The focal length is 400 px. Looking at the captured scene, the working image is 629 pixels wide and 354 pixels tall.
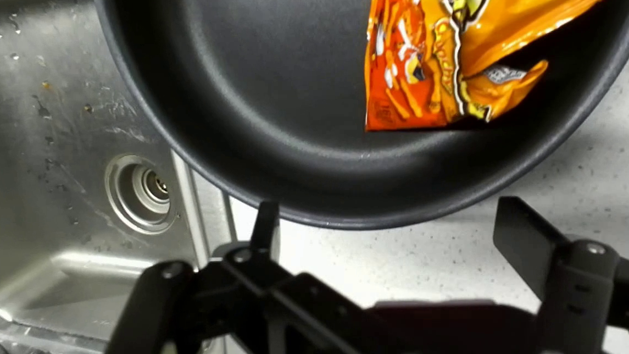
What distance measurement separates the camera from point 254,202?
0.25 metres

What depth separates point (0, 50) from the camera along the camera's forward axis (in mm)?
481

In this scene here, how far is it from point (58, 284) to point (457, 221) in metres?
0.54

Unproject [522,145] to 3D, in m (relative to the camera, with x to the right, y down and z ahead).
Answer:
(0.105, -0.016, 0.205)

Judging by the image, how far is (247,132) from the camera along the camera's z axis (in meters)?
0.29

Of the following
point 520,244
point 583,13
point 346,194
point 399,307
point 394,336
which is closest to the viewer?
point 394,336

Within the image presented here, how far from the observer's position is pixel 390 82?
0.717 feet

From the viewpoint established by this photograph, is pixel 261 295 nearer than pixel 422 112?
Yes

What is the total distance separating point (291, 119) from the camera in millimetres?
284

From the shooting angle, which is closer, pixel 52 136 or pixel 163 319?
pixel 163 319

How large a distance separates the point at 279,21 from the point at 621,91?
20.4 centimetres

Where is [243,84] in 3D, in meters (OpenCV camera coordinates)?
(-0.051, -0.066, 0.286)

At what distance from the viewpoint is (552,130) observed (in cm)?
19.1

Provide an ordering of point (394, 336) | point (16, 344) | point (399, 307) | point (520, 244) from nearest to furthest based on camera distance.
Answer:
point (394, 336)
point (399, 307)
point (520, 244)
point (16, 344)

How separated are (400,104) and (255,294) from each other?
0.15 meters

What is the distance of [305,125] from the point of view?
282mm

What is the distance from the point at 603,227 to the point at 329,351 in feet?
0.79

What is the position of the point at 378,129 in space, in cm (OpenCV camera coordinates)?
(3.9, -3.0, 25.0)

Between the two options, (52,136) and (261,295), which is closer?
(261,295)

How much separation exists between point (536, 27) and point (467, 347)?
15.6 cm

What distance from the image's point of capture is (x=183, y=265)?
11.2cm

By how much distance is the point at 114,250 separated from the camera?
0.55 m

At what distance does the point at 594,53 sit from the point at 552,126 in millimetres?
36
